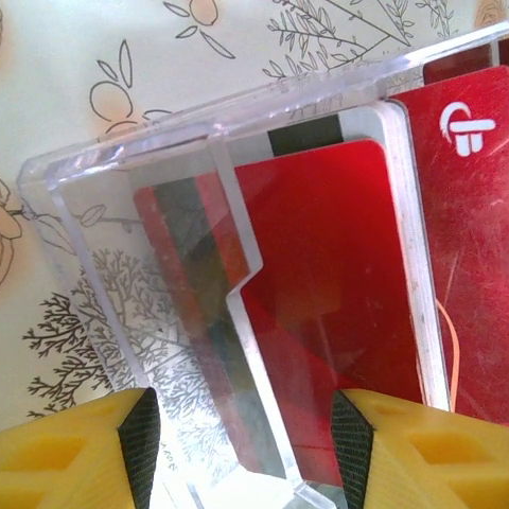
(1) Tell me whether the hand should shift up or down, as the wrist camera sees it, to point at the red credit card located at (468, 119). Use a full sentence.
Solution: From the wrist cam's viewpoint, getting the tool on the red credit card located at (468, 119) means going up.
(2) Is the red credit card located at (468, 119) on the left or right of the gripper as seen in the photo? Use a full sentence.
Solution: The red credit card located at (468, 119) lies to the gripper's right.
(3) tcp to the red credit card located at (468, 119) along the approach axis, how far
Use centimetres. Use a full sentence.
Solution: Projected onto the approach axis, the distance from the fingertips to the red credit card located at (468, 119) comes to 1.8 cm.
